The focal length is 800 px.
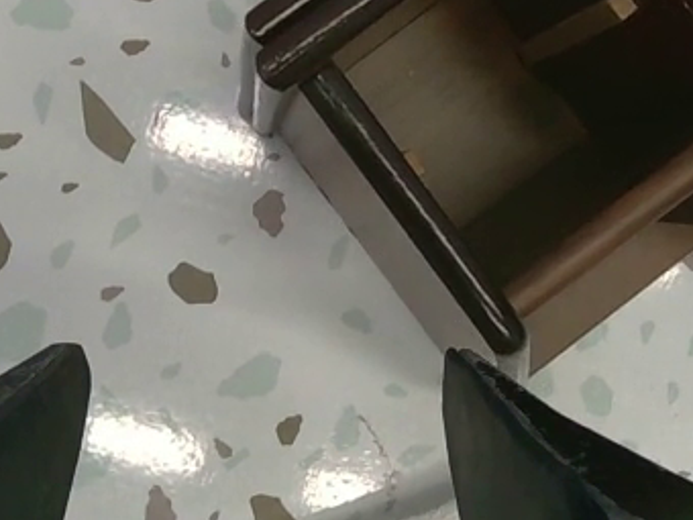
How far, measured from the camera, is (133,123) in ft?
0.948

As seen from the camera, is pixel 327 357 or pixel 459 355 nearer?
pixel 459 355

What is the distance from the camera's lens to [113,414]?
0.293 metres

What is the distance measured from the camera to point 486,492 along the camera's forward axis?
0.387 feet

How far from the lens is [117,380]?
0.293 m

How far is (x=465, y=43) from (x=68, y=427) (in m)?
0.176

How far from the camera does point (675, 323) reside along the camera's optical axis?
0.309 metres

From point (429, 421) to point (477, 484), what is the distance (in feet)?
0.601

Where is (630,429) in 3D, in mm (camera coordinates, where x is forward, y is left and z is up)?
(310, -108, -64)

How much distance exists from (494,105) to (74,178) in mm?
153

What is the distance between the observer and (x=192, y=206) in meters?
0.292

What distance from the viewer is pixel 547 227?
0.675 feet

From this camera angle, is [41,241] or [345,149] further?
[41,241]

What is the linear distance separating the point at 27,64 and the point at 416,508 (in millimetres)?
220

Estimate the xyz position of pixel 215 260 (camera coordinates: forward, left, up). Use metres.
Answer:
(0.294, 0.049, 0.000)

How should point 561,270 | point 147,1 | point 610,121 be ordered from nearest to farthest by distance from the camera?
point 561,270, point 610,121, point 147,1

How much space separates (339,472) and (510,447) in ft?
0.675

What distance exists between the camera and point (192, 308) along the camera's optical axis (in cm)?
29.4

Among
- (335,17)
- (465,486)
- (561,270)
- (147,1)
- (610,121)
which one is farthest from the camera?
(147,1)

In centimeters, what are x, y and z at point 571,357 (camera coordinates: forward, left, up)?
(30.6, -8.5, -3.7)

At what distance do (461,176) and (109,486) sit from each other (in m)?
0.171

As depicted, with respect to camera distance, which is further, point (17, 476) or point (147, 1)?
point (147, 1)

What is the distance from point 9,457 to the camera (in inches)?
4.11
